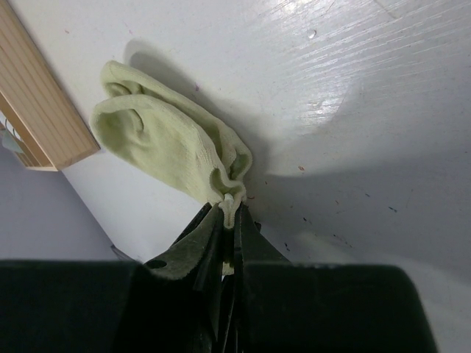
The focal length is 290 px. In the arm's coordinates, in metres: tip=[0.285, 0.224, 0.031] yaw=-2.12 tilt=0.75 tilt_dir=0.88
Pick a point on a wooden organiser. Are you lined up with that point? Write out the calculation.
Wooden organiser: at (54, 134)
Going straight down, the gripper lands at: (257, 189)
Error right in the picture ≈ -0.238 m
Error up in the picture ≈ -0.059 m (measured parallel to the ground, though from here the point appears above the landing spot)
Picture right, in the arm's axes = (cos(yaw), sin(yaw)) = (cos(-2.12), sin(-2.12)) = (-0.522, -0.853)
Picture up, in the arm's axes = (-sin(yaw), cos(yaw)) = (0.853, -0.522)
Move = error right × picture right + error up × picture up = -0.238 × (-0.522, -0.853) + (-0.059) × (0.853, -0.522) = (0.074, 0.234) m
New position = tip + move = (0.285, 0.224) + (0.074, 0.234) = (0.359, 0.458) m
Length of the move = √(0.074² + 0.234²) = 0.245 m
Lined up (within 0.02 m)? 0.245 ≥ 0.02, so no
